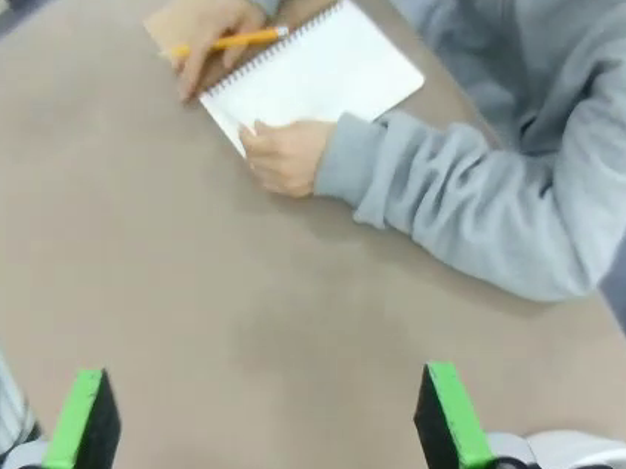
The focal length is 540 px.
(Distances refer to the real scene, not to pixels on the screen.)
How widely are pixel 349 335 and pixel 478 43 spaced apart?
493mm

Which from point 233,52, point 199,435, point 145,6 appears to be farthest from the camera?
point 145,6

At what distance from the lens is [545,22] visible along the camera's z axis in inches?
20.11

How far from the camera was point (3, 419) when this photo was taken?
65.6 centimetres

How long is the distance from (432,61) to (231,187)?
267 mm

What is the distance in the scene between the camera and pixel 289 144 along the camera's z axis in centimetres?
49.9

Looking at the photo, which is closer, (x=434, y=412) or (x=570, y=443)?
(x=434, y=412)

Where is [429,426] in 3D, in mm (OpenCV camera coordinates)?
(29, 48, 128)

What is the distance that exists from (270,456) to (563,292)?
1.082 ft

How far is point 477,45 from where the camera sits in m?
0.749

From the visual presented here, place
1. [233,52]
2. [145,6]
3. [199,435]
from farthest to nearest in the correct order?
[145,6]
[233,52]
[199,435]

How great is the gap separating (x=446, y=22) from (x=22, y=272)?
0.721m

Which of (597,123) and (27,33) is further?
(27,33)

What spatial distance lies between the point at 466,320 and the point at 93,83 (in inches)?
19.79

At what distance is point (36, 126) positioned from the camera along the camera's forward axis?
59.1 centimetres

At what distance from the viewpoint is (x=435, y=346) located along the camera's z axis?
0.521m

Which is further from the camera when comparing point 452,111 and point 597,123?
point 452,111

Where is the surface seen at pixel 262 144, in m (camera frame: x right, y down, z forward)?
(-0.048, -0.086, 0.506)

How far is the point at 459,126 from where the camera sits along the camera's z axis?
0.494m

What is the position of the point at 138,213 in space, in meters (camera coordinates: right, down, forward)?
(-0.188, -0.023, 0.562)

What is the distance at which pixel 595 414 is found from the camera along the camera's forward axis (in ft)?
1.634

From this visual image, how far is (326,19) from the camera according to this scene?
1.949 feet

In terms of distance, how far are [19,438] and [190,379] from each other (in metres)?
0.344
